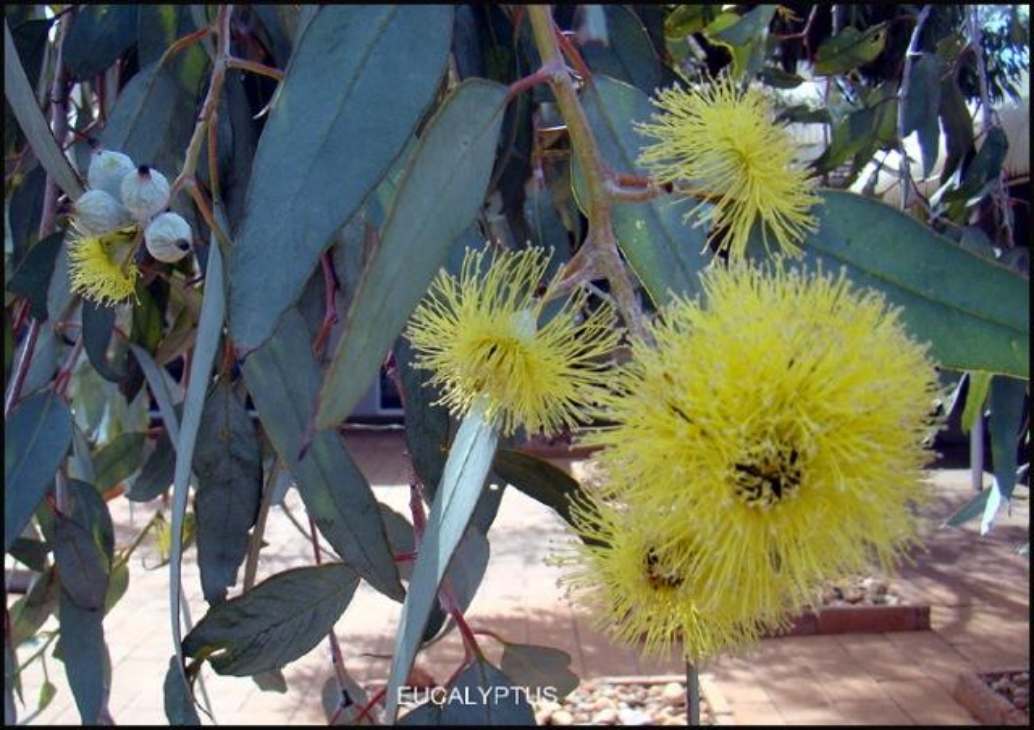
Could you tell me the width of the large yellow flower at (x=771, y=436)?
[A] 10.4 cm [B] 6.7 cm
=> B
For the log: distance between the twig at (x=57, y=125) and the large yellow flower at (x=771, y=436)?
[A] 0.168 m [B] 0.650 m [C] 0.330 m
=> C
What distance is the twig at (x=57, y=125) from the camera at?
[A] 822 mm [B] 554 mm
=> B
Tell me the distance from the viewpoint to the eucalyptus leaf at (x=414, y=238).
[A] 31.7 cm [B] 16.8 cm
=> A
